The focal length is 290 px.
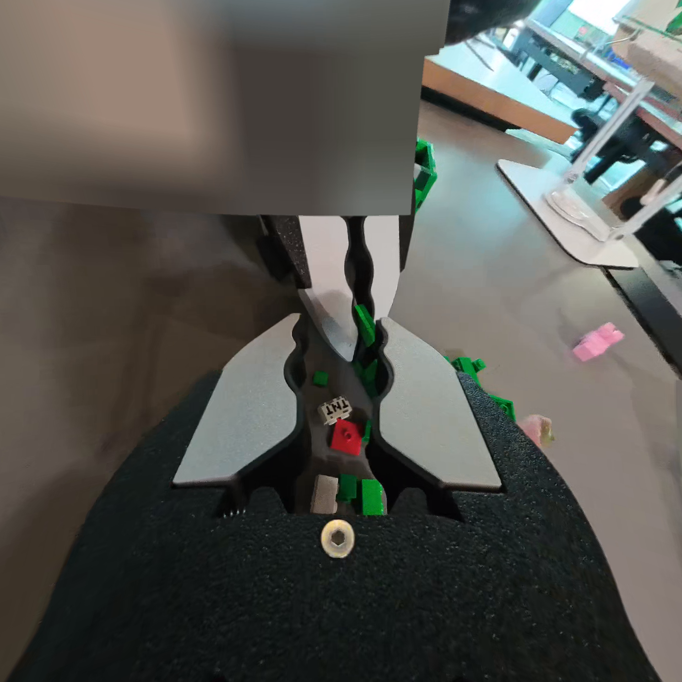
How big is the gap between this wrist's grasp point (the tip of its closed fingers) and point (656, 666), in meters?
0.242

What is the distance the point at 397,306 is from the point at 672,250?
213.0 centimetres

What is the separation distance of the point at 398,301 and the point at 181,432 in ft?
0.605

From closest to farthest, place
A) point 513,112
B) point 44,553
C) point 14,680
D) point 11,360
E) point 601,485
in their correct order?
point 14,680 → point 44,553 → point 11,360 → point 601,485 → point 513,112

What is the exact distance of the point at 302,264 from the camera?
142 millimetres

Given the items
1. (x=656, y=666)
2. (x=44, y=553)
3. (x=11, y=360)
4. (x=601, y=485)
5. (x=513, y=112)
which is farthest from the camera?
(x=513, y=112)

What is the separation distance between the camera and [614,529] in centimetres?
18.2

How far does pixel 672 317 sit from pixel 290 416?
53.7 centimetres

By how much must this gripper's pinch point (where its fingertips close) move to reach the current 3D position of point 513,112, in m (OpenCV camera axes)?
(0.324, -0.421, 0.395)

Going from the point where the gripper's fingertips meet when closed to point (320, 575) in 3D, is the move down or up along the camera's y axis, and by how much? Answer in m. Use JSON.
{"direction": "down", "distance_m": 0.047}

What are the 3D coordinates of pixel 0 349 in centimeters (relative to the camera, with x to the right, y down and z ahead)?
(-15.3, 0.4, 12.9)

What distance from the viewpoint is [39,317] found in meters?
0.141

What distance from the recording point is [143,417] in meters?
0.133

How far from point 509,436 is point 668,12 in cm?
58.4

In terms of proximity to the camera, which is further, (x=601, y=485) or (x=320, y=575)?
(x=601, y=485)

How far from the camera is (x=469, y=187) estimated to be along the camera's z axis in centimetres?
38.1

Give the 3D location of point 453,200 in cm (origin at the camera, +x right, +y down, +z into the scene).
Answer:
(13.7, -17.0, 34.6)

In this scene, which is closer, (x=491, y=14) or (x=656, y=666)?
(x=491, y=14)

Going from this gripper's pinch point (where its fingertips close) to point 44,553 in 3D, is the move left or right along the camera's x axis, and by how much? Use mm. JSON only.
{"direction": "left", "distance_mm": 106}

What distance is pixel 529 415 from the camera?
208mm

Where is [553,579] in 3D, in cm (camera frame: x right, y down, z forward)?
(3.6, 4.0, 4.8)

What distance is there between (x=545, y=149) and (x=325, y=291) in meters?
0.725

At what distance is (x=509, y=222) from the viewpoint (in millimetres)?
362

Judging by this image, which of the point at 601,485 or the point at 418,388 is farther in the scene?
the point at 601,485

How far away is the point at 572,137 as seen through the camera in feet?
8.903

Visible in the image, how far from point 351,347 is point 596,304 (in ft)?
1.071

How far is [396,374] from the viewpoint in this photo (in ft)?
0.299
